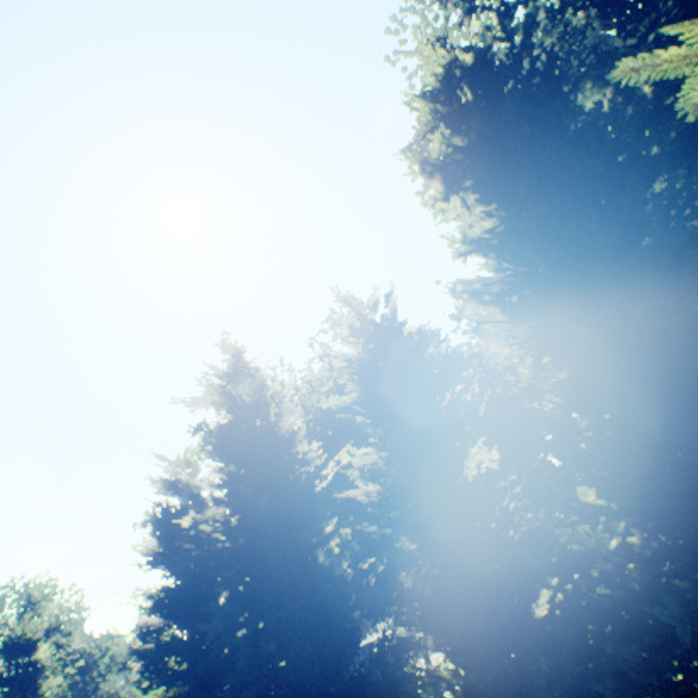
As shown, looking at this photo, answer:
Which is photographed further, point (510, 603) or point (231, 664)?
point (231, 664)

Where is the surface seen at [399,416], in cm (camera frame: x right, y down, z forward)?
(123, 160, 1283)

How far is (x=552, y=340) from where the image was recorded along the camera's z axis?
894 centimetres

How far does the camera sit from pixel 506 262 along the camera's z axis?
1032 cm

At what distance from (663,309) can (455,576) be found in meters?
5.98

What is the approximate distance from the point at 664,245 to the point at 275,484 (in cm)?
1182

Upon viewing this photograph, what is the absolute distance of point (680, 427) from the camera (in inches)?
308

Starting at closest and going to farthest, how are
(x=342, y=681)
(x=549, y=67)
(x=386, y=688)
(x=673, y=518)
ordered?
(x=673, y=518), (x=549, y=67), (x=386, y=688), (x=342, y=681)

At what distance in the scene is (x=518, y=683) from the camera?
9.27 meters

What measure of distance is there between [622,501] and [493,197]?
6.38m

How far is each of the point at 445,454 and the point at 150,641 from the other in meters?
64.3

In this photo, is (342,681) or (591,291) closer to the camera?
(591,291)

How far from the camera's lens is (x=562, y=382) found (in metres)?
8.54

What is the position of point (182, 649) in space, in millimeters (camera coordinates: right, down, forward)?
(-4790, 8718, 16162)

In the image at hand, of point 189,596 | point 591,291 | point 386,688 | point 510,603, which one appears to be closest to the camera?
point 591,291

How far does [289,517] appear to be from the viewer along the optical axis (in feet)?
49.7

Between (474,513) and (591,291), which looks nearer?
(591,291)

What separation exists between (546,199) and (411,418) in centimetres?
536

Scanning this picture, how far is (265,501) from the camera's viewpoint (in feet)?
47.6

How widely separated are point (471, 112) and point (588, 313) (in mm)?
5498

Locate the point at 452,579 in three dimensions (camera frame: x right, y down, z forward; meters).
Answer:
(1.98, 4.35, 10.22)

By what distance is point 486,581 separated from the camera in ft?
34.2

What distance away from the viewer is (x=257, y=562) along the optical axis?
14336 millimetres
